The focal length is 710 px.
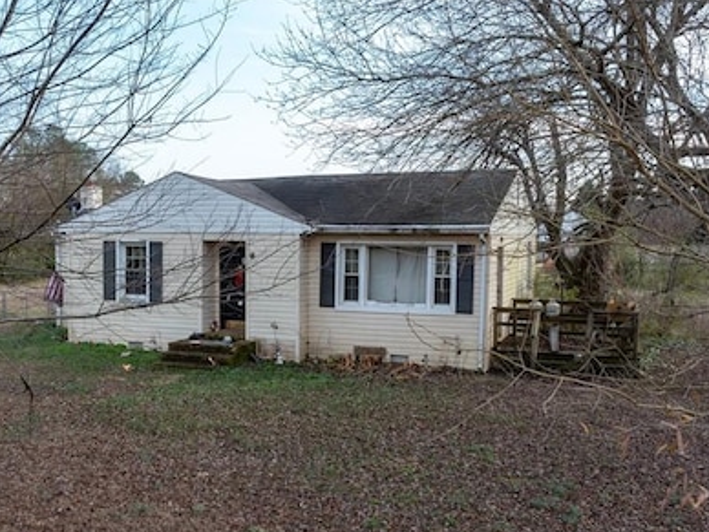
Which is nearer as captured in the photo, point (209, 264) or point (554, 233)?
point (209, 264)

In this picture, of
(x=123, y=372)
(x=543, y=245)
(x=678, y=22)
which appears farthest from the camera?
(x=123, y=372)

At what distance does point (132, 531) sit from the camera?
4570 millimetres

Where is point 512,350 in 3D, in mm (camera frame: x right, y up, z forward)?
(2304, -1243, 10643)

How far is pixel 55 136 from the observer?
2.94 metres

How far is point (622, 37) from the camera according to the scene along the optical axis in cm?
663

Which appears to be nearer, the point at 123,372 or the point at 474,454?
the point at 474,454

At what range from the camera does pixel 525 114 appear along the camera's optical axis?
8.70ft

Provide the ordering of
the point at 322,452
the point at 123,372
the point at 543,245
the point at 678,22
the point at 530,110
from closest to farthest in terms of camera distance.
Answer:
the point at 530,110 → the point at 543,245 → the point at 678,22 → the point at 322,452 → the point at 123,372

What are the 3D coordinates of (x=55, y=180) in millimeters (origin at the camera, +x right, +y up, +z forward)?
(-1332, 384, 3039)

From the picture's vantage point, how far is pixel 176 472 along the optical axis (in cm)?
580

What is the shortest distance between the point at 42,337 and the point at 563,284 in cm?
1031

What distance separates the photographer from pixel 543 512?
16.8 feet

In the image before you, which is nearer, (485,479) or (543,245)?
(543,245)

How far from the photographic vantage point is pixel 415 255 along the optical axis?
11303mm

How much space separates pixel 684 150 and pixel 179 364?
27.7ft

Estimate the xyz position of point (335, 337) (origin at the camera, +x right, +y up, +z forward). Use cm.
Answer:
(-33, -117, 1153)

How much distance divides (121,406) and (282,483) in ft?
11.0

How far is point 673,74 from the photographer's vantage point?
521 cm

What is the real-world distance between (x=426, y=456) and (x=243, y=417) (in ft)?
7.49

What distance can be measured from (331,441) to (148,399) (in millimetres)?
2905

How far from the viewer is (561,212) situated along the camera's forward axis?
4.12 metres

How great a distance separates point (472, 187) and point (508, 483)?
21.9 ft
